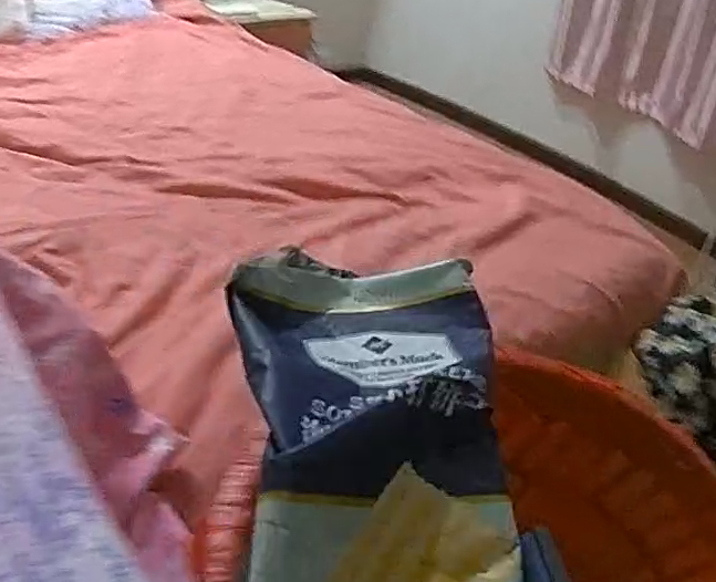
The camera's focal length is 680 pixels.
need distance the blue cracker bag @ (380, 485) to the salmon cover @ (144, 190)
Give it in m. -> 1.051 meters
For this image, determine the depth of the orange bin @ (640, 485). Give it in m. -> 0.362 meters
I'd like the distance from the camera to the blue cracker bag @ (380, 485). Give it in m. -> 0.105 meters
